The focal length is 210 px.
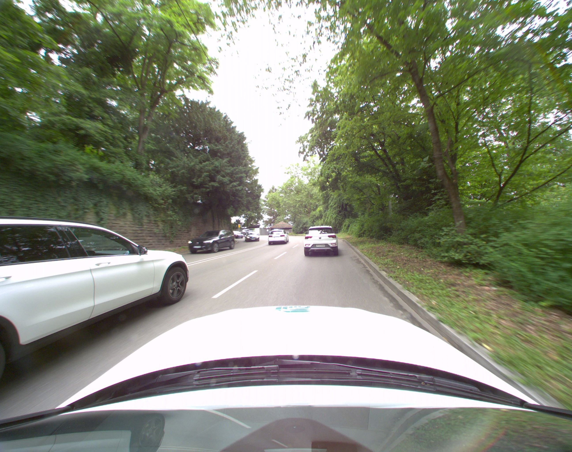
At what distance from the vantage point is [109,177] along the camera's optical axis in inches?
432

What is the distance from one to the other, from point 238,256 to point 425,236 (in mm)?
8978

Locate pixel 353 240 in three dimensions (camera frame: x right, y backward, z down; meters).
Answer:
(5.35, -17.92, 1.29)

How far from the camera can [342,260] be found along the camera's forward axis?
937cm

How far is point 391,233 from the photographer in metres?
13.9

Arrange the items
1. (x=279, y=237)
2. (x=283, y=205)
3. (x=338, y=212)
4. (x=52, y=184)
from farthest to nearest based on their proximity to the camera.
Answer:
(x=283, y=205) → (x=338, y=212) → (x=279, y=237) → (x=52, y=184)

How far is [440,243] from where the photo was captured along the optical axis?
6.99m

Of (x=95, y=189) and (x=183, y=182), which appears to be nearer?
(x=95, y=189)

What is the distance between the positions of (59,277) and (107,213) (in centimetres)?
1160

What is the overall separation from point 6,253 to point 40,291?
1.52 feet

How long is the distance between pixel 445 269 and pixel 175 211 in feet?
57.5

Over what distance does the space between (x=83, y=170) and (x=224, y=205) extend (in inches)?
522

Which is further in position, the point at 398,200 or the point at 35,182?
the point at 398,200

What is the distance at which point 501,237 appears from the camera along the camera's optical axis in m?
4.18

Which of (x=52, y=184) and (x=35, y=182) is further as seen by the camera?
(x=52, y=184)

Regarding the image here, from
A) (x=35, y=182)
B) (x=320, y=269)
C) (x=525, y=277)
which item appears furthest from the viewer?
(x=35, y=182)

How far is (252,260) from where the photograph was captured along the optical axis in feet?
32.9

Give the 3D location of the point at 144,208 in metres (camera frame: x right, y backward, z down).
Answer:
(-9.45, -13.86, -1.04)

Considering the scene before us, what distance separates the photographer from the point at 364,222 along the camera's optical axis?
2012 cm

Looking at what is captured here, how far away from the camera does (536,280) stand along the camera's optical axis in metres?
3.30

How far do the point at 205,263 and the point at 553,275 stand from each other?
10.2 metres

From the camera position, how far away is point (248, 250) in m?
16.0

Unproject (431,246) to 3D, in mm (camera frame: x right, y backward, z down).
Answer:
(4873, -7390, 749)
